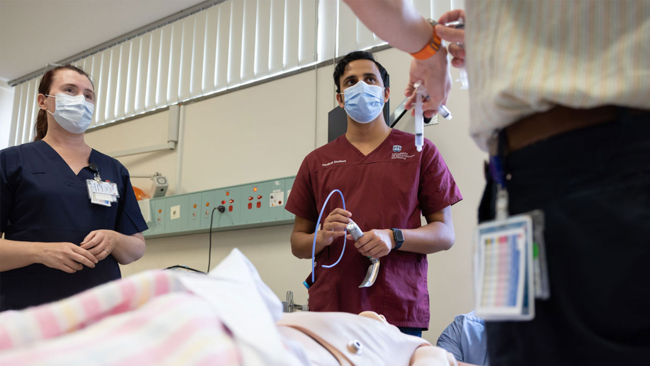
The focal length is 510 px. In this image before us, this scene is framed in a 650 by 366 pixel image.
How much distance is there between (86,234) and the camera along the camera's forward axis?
202cm

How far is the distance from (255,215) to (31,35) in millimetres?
2930

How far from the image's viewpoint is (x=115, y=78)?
4.79m

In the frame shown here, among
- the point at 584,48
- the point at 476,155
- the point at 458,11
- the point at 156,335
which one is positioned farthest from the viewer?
the point at 476,155

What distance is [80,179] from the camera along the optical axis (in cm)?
208

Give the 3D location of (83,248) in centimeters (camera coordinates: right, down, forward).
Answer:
(-89, 24, 187)

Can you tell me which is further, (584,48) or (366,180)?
(366,180)

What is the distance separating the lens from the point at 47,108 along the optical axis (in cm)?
219

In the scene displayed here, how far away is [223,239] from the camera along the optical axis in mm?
3756

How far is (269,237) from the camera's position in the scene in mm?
3510

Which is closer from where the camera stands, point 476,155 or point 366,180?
point 366,180

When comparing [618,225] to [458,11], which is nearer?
[618,225]

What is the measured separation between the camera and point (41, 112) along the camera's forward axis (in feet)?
7.67

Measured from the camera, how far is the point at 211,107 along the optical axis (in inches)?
162

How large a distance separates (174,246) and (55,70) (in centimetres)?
199

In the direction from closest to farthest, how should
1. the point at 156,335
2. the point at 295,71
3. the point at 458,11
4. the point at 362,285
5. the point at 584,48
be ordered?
the point at 156,335 → the point at 584,48 → the point at 458,11 → the point at 362,285 → the point at 295,71

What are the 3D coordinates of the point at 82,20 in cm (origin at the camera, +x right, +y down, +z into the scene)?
(-211, -141, 445)

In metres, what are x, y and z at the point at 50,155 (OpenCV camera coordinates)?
(-1.11, -0.11, 2.08)

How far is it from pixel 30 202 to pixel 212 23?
268cm

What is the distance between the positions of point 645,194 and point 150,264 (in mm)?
4013

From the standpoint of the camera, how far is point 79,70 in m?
2.32

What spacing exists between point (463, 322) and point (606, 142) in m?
1.98

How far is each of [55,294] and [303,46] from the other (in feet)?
7.95
